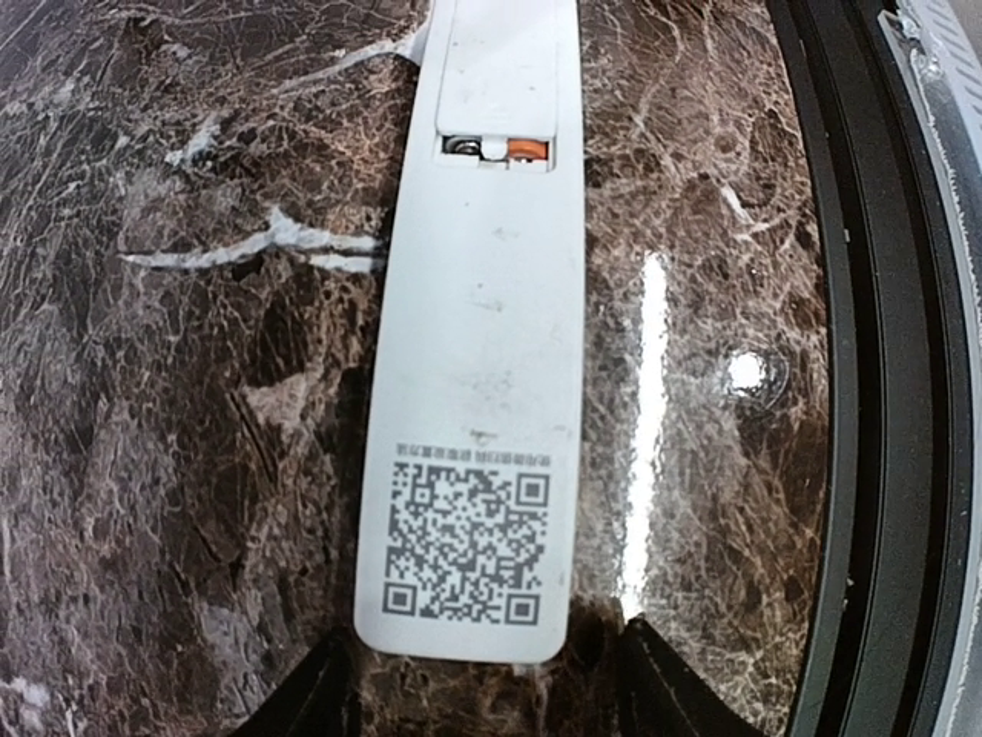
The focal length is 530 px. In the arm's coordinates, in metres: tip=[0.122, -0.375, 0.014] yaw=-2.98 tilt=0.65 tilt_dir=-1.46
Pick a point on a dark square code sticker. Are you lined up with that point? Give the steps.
Dark square code sticker: pixel (464, 541)
Where the gripper would land, going straight down: (490, 649)
Error right in the image ≈ -0.004 m
Error up in the image ≈ 0.024 m
Image right, in the arm's axes = (cos(yaw), sin(yaw)) = (cos(-2.98), sin(-2.98)) = (-0.987, -0.161)
Image up, in the arm's axes = (-sin(yaw), cos(yaw)) = (0.161, -0.987)
Move = error right × image right + error up × image up = -0.004 × (-0.987, -0.161) + 0.024 × (0.161, -0.987) = (0.008, -0.023) m
Goal = tip + move = (0.122, -0.375) + (0.008, -0.023) = (0.130, -0.398) m
Length of the move = √(0.008² + (-0.023)²) = 0.024 m
Lined up (within 0.02 m)? 0.024 ≥ 0.02, so no
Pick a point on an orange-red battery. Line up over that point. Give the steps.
Orange-red battery: pixel (523, 148)
Where the gripper would land, going straight down: (490, 649)
Error right in the image ≈ 0.008 m
Error up in the image ≈ 0.095 m
Image right, in the arm's axes = (cos(yaw), sin(yaw)) = (cos(-2.98), sin(-2.98)) = (-0.987, -0.161)
Image up, in the arm's axes = (-sin(yaw), cos(yaw)) = (0.161, -0.987)
Move = error right × image right + error up × image up = 0.008 × (-0.987, -0.161) + 0.095 × (0.161, -0.987) = (0.007, -0.095) m
Goal = tip + move = (0.122, -0.375) + (0.007, -0.095) = (0.129, -0.470) m
Length of the move = √(0.007² + (-0.095)²) = 0.095 m
Lined up before the move (within 0.02 m)? 0.095 ≥ 0.02, so no
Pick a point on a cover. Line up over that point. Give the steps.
Cover: pixel (497, 71)
Where the gripper would land, going straight down: (490, 649)
Error right in the image ≈ 0.004 m
Error up in the image ≈ 0.116 m
Image right, in the arm's axes = (cos(yaw), sin(yaw)) = (cos(-2.98), sin(-2.98)) = (-0.987, -0.161)
Image up, in the arm's axes = (-sin(yaw), cos(yaw)) = (0.161, -0.987)
Move = error right × image right + error up × image up = 0.004 × (-0.987, -0.161) + 0.116 × (0.161, -0.987) = (0.015, -0.115) m
Goal = tip + move = (0.122, -0.375) + (0.015, -0.115) = (0.137, -0.490) m
Length of the move = √(0.015² + (-0.115)²) = 0.116 m
Lined up before the move (within 0.02 m)? 0.116 ≥ 0.02, so no
